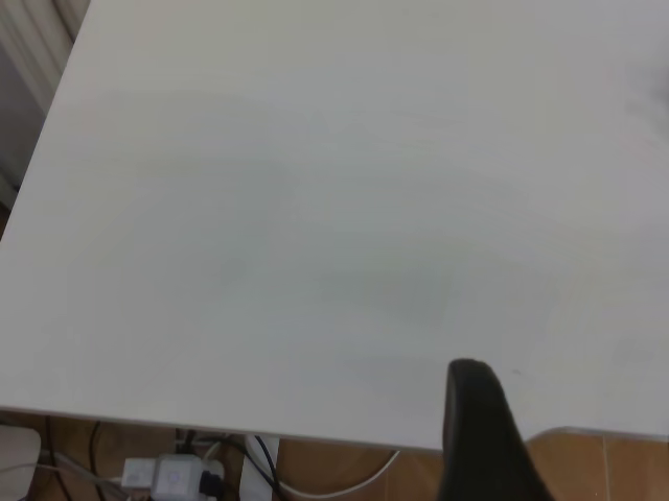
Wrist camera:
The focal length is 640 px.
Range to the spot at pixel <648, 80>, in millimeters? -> 588 millimeters
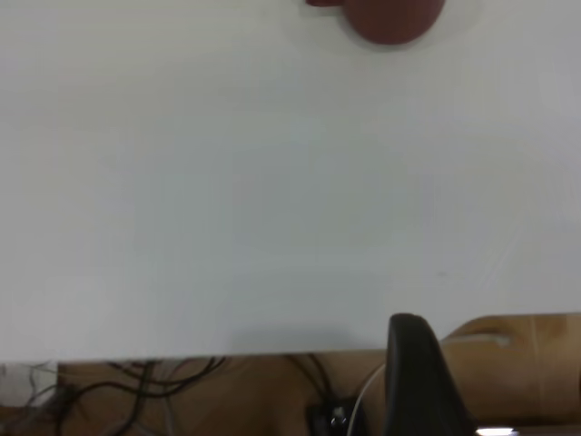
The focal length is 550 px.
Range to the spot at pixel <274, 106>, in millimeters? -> 516 millimeters
